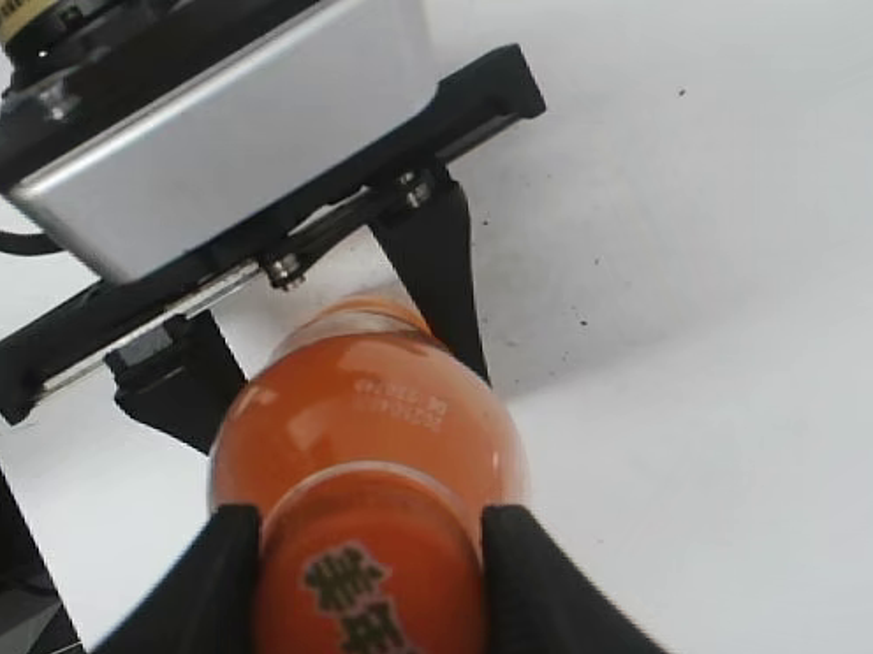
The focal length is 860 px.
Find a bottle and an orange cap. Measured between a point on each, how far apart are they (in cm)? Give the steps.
Bottle: pixel (368, 447), depth ≈ 14.4 cm
Orange cap: pixel (368, 610), depth ≈ 10.4 cm
Offset in the image plane ≈ 1.7 cm
Depth offset = 14.4 - 10.4 = 4.0 cm
Total distance = √(offset in the image plane² + depth offset²) = √(1.7² + 4.0²) = 4.3 cm
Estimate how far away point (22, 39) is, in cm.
19.7
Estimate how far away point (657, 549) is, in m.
0.34
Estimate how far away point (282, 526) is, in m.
0.11
